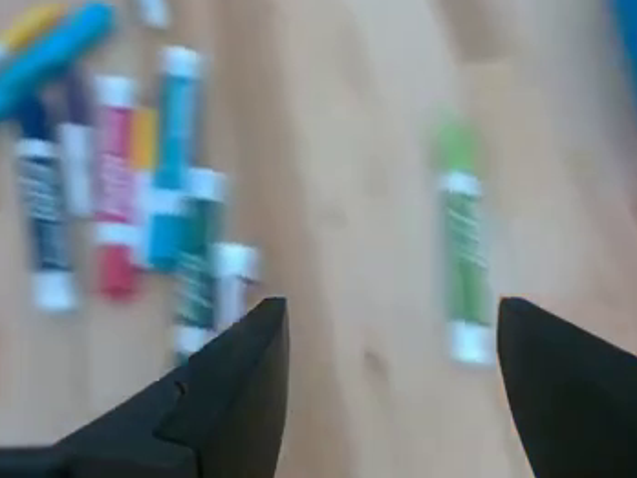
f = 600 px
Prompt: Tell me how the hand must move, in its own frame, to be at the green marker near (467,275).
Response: Right by 5.5 centimetres, down by 7.8 centimetres and forward by 17.5 centimetres.

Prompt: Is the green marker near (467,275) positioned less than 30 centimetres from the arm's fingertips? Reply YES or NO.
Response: YES.

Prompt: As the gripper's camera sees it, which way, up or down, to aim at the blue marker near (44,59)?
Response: Up.

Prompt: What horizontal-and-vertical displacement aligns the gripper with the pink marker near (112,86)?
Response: Left by 13.3 centimetres and up by 0.9 centimetres.

